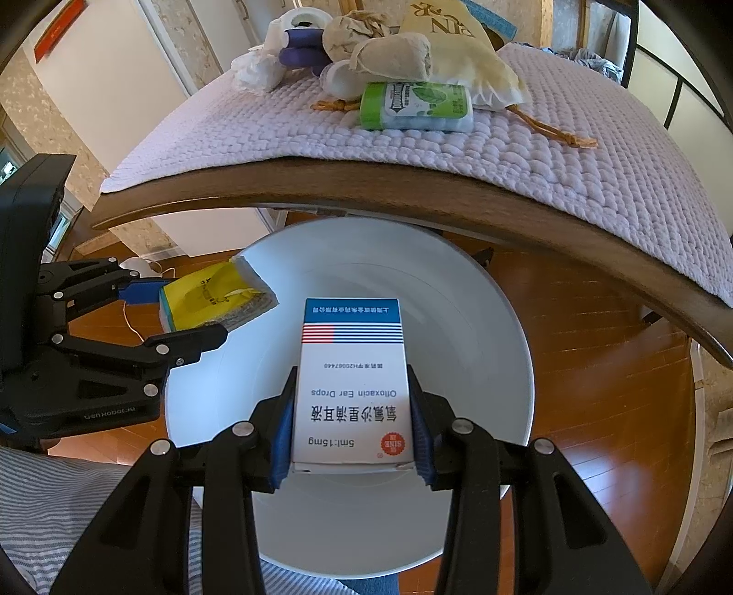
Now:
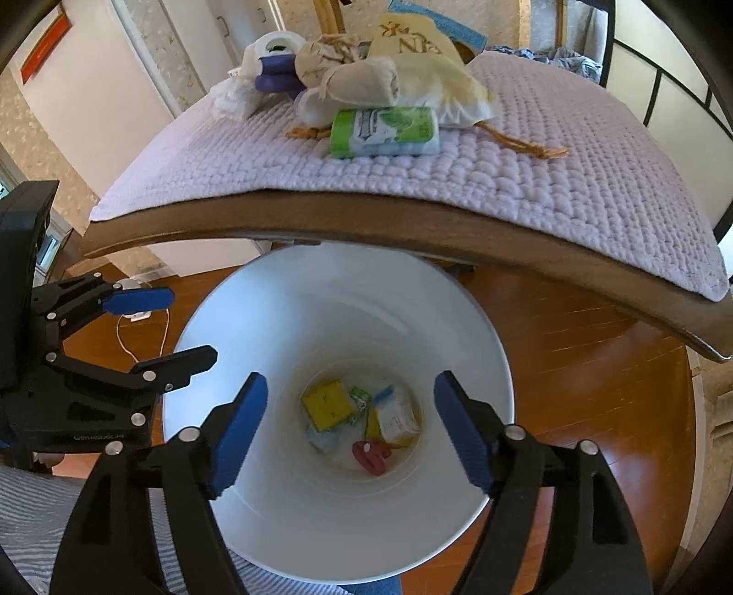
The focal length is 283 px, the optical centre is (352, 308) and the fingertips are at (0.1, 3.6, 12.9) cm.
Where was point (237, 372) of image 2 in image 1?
[246, 353]
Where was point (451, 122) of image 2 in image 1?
[484, 103]
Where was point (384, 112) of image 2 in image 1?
[417, 86]
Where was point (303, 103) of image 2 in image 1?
[331, 74]
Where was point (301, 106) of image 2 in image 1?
[329, 78]
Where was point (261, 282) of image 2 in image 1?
[275, 258]
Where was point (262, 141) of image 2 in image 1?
[286, 112]
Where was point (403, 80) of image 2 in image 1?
[435, 59]
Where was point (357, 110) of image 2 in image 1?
[388, 83]
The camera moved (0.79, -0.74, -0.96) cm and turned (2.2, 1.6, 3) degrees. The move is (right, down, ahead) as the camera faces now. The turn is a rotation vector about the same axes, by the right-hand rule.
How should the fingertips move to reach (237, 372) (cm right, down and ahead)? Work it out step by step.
In image 1: (246, 353)
Lens distortion: small
Without the rotation = (246, 353) rotated by (-2.2, -1.6, -3) degrees = (239, 371)
Parallax in x = 239 − 237 = 2 px, too small to triangulate
Depth by eye ≈ 29.2 cm
Right of the camera ≈ -12.8 cm
Down from the camera ≈ 7.2 cm
Offset = (right, down, depth) − fingertips = (-12.8, 7.2, 29.2) − (0.1, 3.6, 12.9) = (-12.9, 3.6, 16.3) cm
Would closing now pinch that exact spot? no
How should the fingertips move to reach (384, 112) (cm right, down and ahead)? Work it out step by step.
In image 1: (417, 86)
Lens distortion: too large to triangulate
Depth by eye ≈ 13.7 cm
Right of the camera ≈ 1.9 cm
Down from the camera ≈ -11.6 cm
Offset = (right, down, depth) − fingertips = (1.9, -11.6, 13.7) − (0.1, 3.6, 12.9) = (1.8, -15.2, 0.8) cm
Would closing now pinch that exact spot? no
